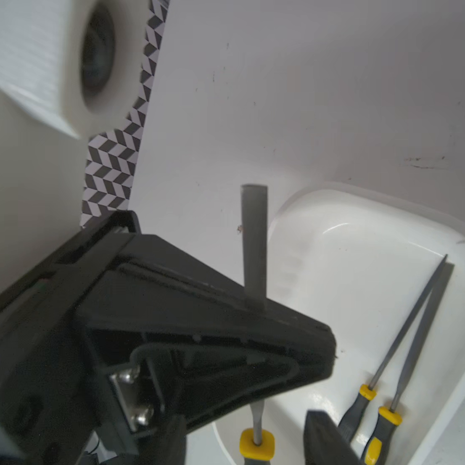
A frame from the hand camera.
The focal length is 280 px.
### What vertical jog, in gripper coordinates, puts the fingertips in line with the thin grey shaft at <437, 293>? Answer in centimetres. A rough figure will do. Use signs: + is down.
3

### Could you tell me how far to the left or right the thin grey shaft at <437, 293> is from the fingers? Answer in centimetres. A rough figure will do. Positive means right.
17

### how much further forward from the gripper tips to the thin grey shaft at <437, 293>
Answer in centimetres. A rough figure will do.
12

